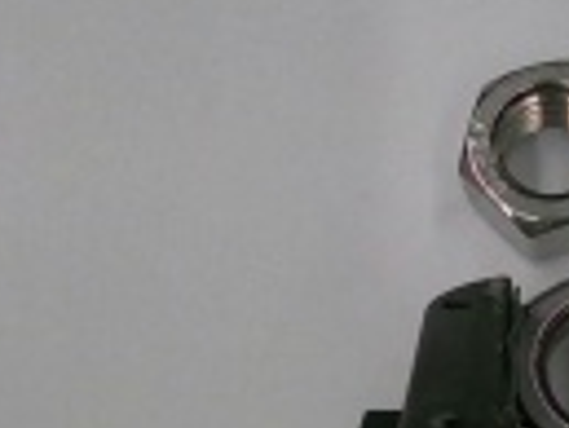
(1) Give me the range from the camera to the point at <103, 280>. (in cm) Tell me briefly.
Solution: 13.7 cm.
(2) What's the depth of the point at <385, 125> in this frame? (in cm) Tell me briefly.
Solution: About 13.3 cm from the camera.
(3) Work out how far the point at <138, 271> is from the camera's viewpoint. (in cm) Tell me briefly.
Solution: The camera is 13.6 cm from the point at <138, 271>.
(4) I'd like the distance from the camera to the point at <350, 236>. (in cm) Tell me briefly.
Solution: 12.9 cm, roughly.
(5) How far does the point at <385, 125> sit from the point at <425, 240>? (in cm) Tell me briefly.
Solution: 1.8 cm
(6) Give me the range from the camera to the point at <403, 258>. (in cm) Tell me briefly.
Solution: The camera is 12.6 cm from the point at <403, 258>.
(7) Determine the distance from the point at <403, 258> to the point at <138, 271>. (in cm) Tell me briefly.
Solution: Straight line: 3.6 cm.
